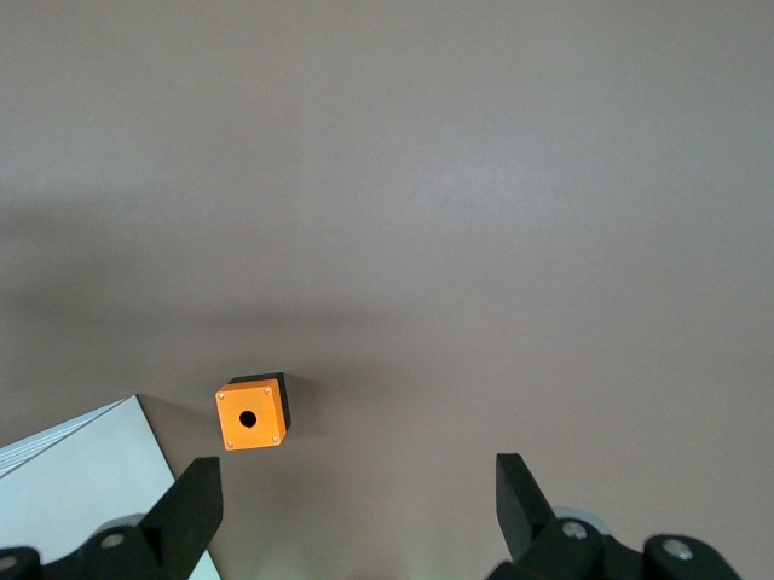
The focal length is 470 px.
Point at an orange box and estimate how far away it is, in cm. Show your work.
Position in the image: (254, 411)
Endpoints: (248, 376), (259, 446)
Apparent size = √((259 - 248)² + (446 - 376)²) = 71 px
Physical size ≈ 8.9 cm
Distance from the camera = focal length × physical size / apparent size = 470 × 8.9 / 71 = 58.9 cm
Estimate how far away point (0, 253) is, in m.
0.63
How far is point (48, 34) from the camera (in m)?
0.59
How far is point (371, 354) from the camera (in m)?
0.64
